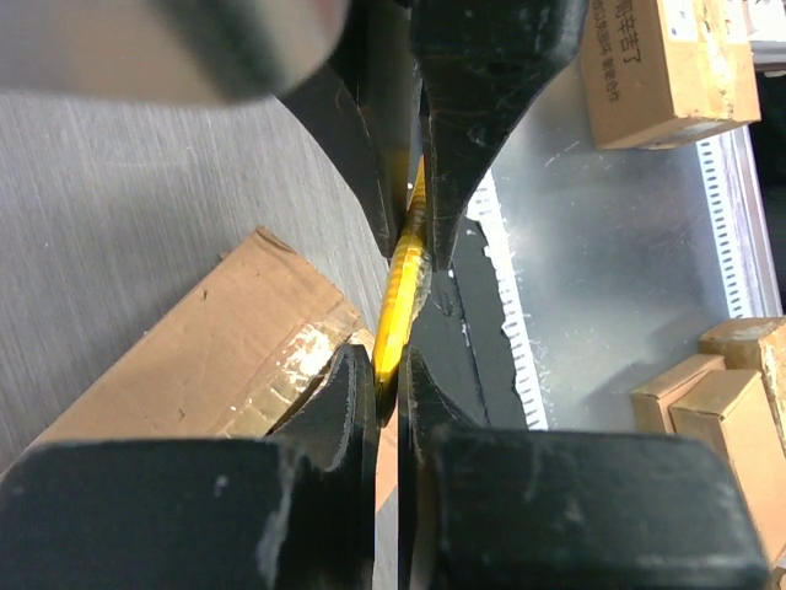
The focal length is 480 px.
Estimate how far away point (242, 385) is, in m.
0.25
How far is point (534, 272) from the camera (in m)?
0.48
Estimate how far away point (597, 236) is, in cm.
52.3
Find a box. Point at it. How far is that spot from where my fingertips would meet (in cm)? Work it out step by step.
Where the fingertips would meet: at (383, 357), depth ≈ 14.9 cm
Box: at (667, 64), depth ≈ 43.9 cm
Ahead = object depth − fingertip depth = 43.9 − 14.9 = 29.0 cm
Right of the fingertips ≈ 25.5 cm
Down from the fingertips ≈ -23.3 cm
Straight-line distance = √(ahead² + right² + down²) = √(29.0² + 25.5² + (-23.3)²) = 45.1 cm
